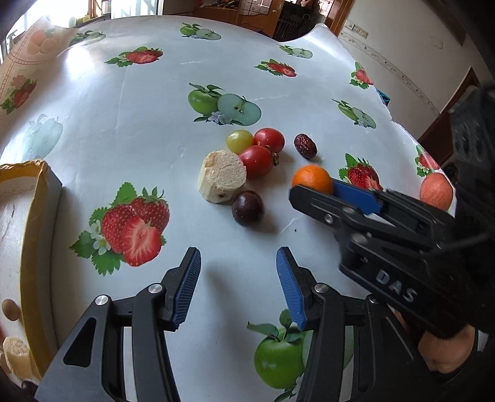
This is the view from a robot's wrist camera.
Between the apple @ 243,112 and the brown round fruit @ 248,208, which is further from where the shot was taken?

apple

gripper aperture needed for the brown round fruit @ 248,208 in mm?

24

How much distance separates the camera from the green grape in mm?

173

